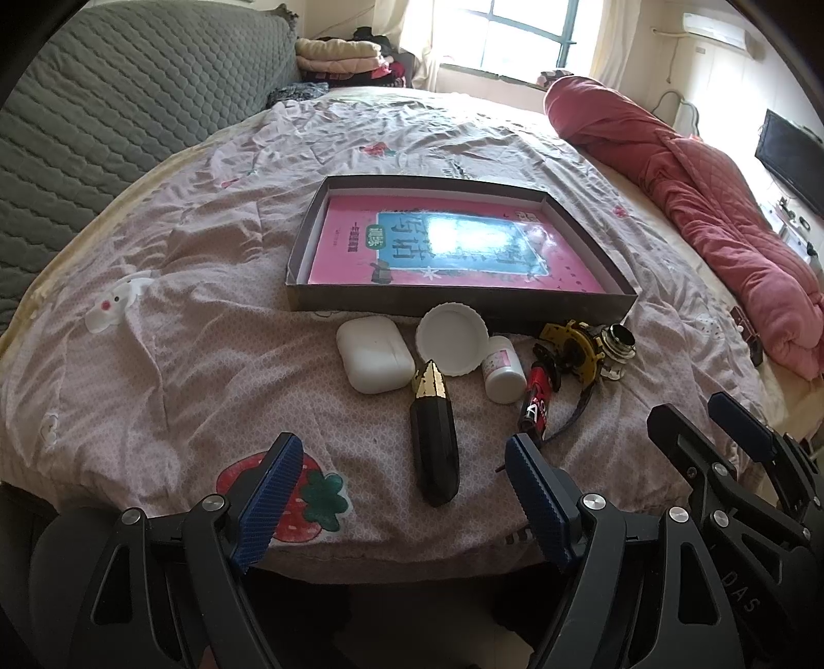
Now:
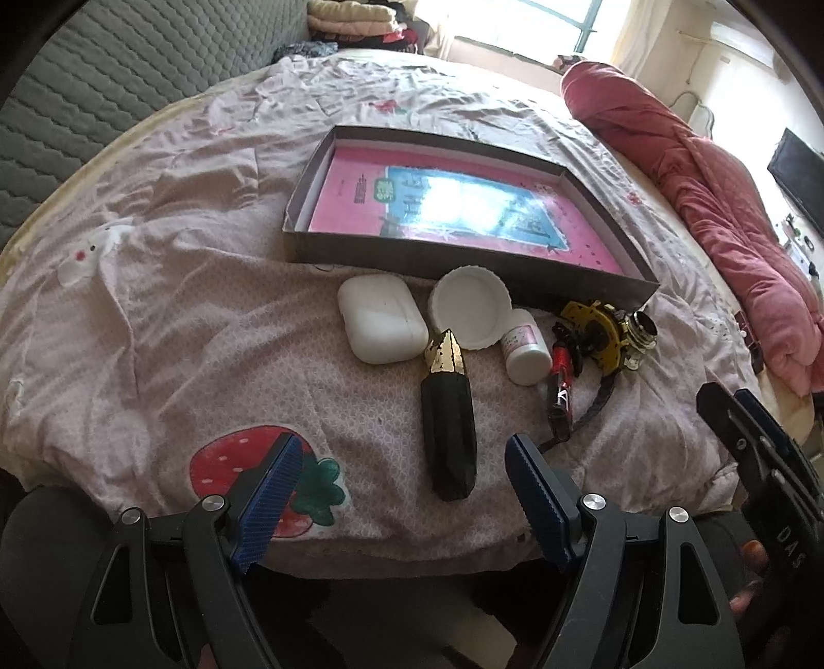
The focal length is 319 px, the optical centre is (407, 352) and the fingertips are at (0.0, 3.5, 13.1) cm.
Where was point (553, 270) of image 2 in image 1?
[532, 297]
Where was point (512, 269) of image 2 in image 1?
[492, 300]
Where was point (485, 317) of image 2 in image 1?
[466, 346]
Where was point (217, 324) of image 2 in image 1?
[235, 366]
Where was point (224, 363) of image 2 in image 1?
[243, 398]
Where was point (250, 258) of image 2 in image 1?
[259, 309]
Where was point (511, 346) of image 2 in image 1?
[488, 370]
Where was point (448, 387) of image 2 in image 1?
[431, 409]
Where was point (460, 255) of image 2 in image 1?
[443, 293]
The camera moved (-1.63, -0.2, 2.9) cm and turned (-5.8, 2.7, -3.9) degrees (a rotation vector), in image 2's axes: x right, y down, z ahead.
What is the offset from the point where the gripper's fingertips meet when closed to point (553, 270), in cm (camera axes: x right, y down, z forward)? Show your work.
Match in image 1: (532, 297)
Lens distortion: too large to triangulate
Estimated depth ≈ 19.6 cm
Right of the camera ≈ 10.0 cm
Down from the camera ≈ -5.6 cm
Offset = (right, down, depth) - fingertips = (10.0, -5.6, 19.6) - (0.0, 3.5, 13.1) = (10.0, -9.1, 6.5) cm
Between the fingers? no
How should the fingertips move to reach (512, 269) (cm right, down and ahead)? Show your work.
Match in image 1: (492, 300)
Lens distortion: too large to triangulate
Estimated depth ≈ 19.6 cm
Right of the camera ≈ 6.9 cm
Down from the camera ≈ -5.4 cm
Offset = (right, down, depth) - fingertips = (6.9, -5.4, 19.6) - (0.0, 3.5, 13.1) = (6.9, -8.9, 6.5) cm
Between the fingers? no
